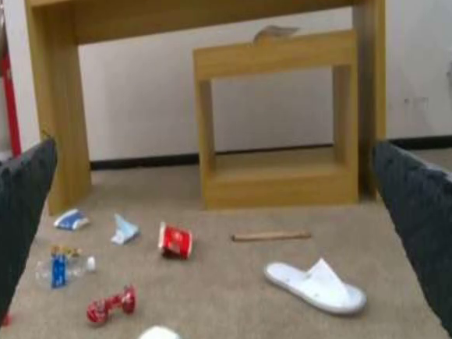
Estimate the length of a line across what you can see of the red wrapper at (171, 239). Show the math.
True span ≈ 10.6 cm
Edge pixels: (159, 238), (192, 243)
Span in pixels = √((192 − 159)² + (243 − 238)²) = 33 px
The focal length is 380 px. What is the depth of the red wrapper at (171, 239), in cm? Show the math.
Depth = focal length × true span ÷ span in pixels = 380 × 10.6 ÷ 33 = 122.1 cm
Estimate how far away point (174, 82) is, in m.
2.116
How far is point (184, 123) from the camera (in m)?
2.130
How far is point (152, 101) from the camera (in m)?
2.154
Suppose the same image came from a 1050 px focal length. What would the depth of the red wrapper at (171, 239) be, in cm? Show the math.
Depth = focal length × true span ÷ span in pixels = 1050 × 10.6 ÷ 33 = 337.3 cm
